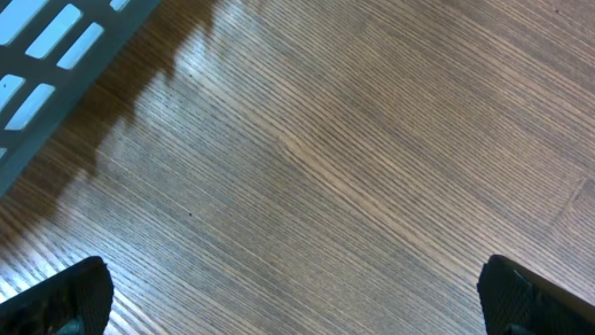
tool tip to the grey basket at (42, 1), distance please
~5.4 in

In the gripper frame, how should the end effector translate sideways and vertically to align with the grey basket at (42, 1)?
left by 3.8 in and up by 2.4 in

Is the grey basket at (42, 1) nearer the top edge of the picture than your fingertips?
yes

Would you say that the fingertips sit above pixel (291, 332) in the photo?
yes

